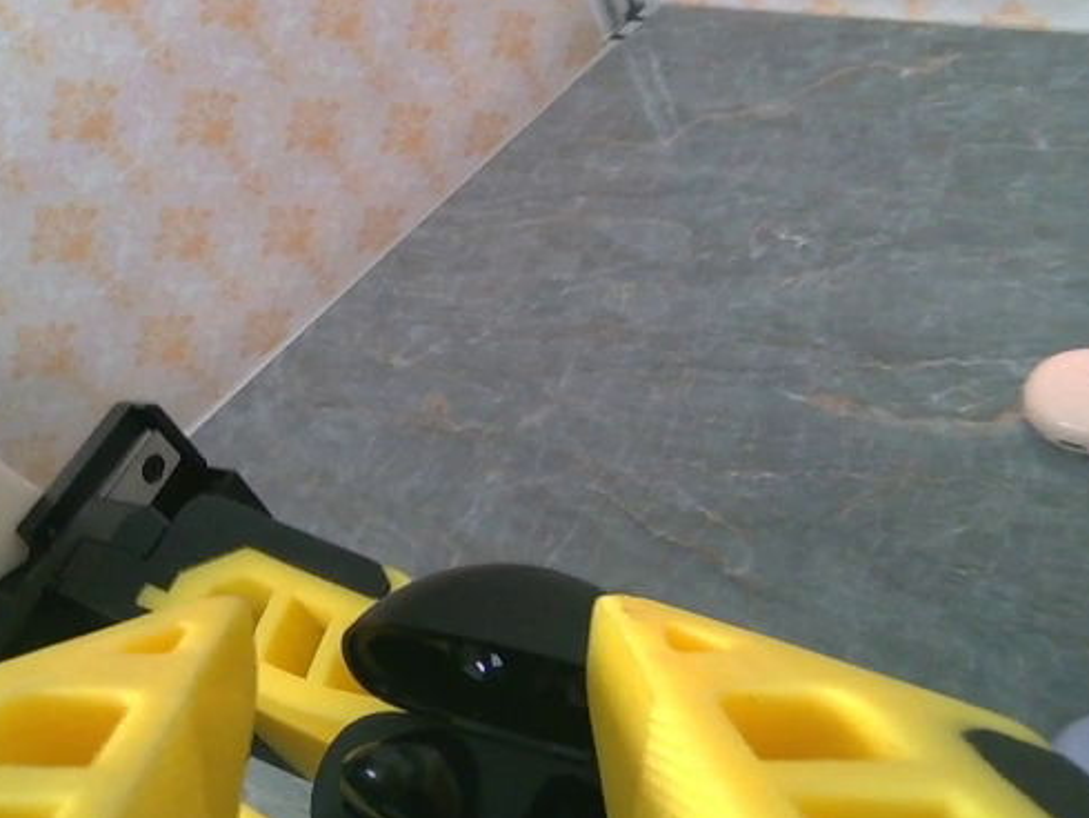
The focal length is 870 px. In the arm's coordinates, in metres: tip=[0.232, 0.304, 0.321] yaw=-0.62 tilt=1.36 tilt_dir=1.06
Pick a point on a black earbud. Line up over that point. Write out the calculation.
Black earbud: pixel (407, 787)
Where the gripper would land: (490, 705)
Offset right in the picture ≈ -0.013 m
Offset up in the picture ≈ -0.006 m
Picture right, in the arm's axes = (cos(yaw), sin(yaw)) = (cos(-0.62), sin(-0.62)) = (0.814, -0.581)
Picture up, in the arm's axes = (-sin(yaw), cos(yaw)) = (0.581, 0.814)
Move = offset right × picture right + offset up × picture up = -0.013 × (0.814, -0.581) + (-0.006) × (0.581, 0.814) = (-0.014, 0.003) m
Target = tip + move = (0.232, 0.304) + (-0.014, 0.003) = (0.218, 0.307) m
Length of the move = √((-0.014)² + 0.003²) = 0.014 m
Lined up already (within 0.02 m)? 0.014 < 0.02, so yes
